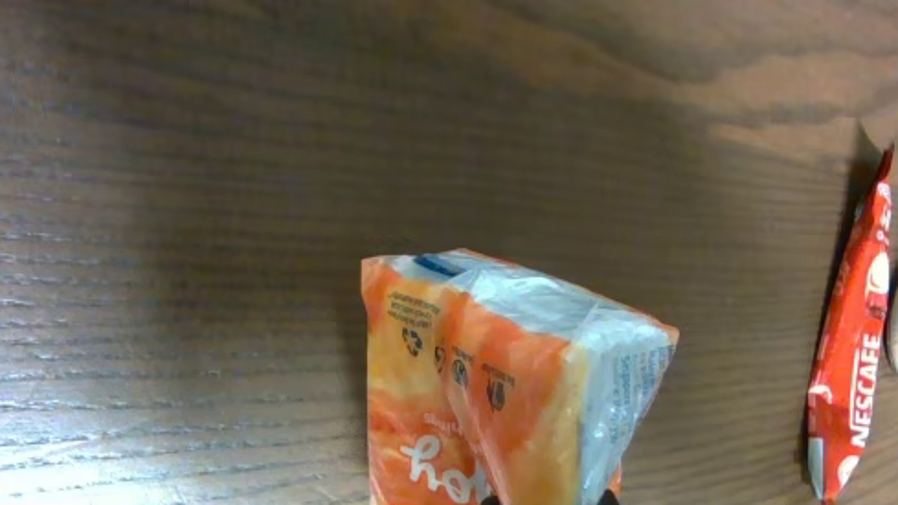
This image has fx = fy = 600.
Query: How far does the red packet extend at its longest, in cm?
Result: 14.2cm.
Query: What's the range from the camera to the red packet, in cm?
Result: 24.2cm.
